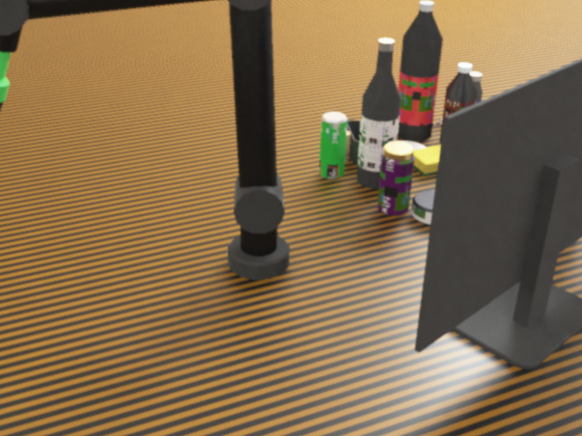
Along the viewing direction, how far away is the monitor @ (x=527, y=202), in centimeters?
111 centimeters.
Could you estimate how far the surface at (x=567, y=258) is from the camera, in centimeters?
141 centimeters.
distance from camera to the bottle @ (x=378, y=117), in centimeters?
154 centimeters.
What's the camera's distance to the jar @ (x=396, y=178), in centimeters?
147 centimeters.
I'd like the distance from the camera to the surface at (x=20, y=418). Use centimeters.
104 centimeters.
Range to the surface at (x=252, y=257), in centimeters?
132 centimeters.
